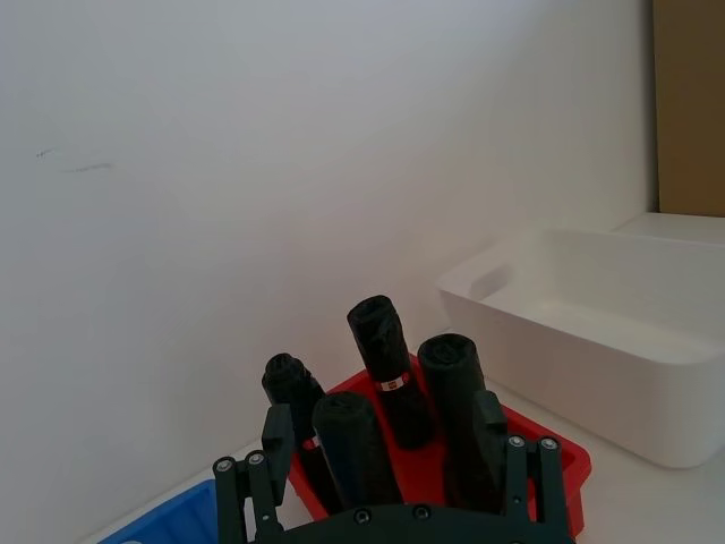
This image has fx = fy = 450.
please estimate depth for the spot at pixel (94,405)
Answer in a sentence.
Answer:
Seen from the camera, the spot at pixel (94,405) lies at a depth of 44.1 cm.
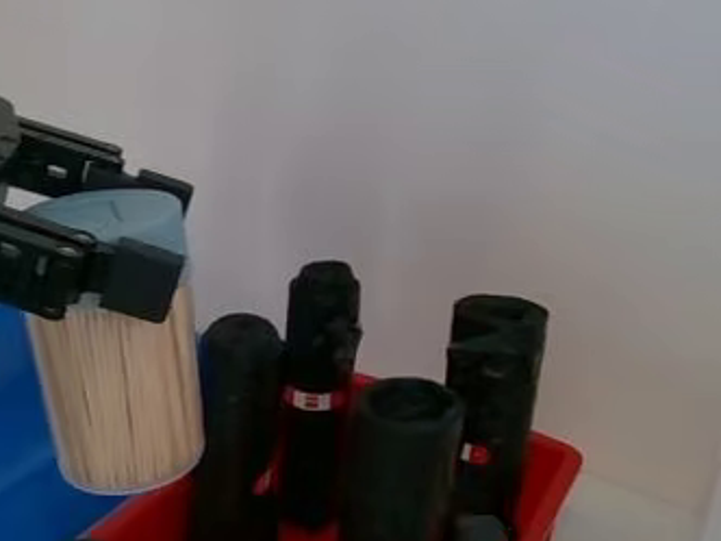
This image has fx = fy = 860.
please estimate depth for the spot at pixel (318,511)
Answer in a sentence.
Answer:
Seen from the camera, the spot at pixel (318,511) lies at a depth of 50.2 cm.
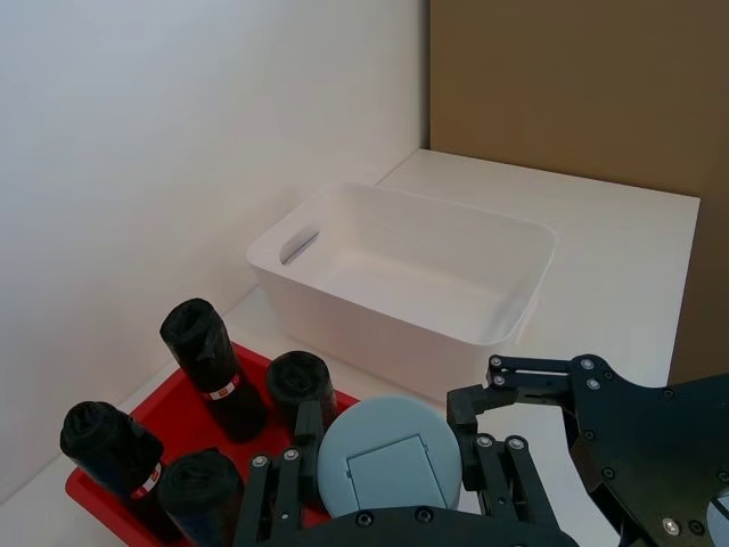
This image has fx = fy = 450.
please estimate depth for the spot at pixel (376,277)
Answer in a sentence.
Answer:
Seen from the camera, the spot at pixel (376,277) lies at a depth of 61.7 cm.
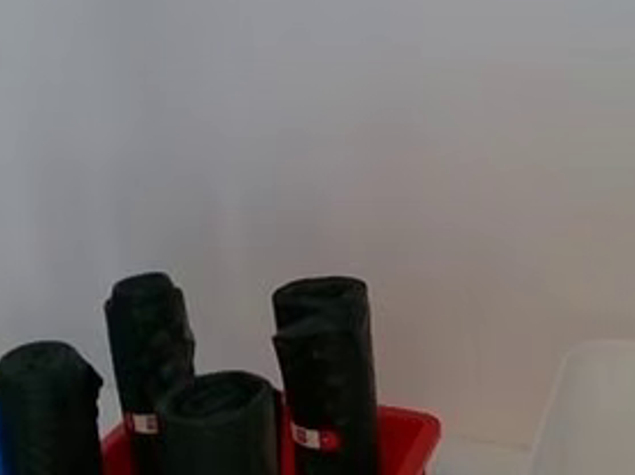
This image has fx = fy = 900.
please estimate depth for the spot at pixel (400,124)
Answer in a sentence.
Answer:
Seen from the camera, the spot at pixel (400,124) lies at a depth of 55.5 cm.
